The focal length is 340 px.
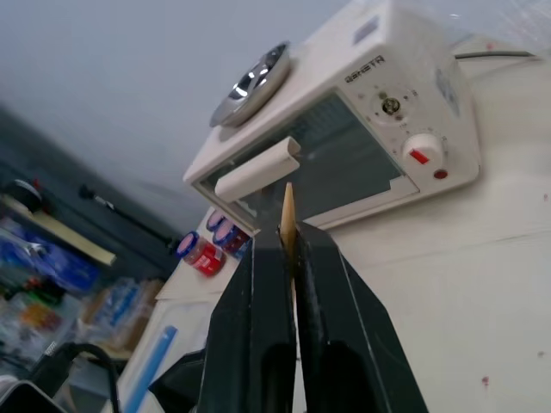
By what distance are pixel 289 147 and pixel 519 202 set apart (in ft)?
0.72

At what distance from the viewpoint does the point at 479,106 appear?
42.4cm

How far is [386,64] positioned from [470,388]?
0.845 feet

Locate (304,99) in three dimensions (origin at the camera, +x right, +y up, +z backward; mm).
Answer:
(32, 102, -330)

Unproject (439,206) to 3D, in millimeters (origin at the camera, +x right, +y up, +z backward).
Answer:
(189, -1, -384)

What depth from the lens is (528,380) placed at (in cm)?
23.2

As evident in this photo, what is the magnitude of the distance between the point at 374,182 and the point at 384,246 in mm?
80

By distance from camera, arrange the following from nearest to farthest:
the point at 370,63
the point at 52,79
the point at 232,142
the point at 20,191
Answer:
1. the point at 370,63
2. the point at 232,142
3. the point at 52,79
4. the point at 20,191

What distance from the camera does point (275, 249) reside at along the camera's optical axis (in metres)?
0.08

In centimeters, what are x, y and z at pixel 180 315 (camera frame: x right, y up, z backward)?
(-18.6, -22.7, -70.9)

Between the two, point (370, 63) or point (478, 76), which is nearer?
point (370, 63)

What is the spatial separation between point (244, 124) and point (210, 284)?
385mm

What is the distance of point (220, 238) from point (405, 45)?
0.40 metres

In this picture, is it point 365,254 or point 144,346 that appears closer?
point 365,254

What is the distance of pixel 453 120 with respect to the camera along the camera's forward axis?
304 millimetres

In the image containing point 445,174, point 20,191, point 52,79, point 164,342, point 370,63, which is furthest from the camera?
point 20,191

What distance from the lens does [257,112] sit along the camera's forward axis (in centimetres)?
41.6

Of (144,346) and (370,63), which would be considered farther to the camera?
(144,346)

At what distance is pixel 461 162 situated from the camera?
12.69 inches

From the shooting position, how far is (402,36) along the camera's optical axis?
0.930ft

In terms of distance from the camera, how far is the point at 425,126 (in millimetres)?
304

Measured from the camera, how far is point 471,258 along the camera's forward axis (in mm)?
319

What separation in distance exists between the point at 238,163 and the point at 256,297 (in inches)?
14.55
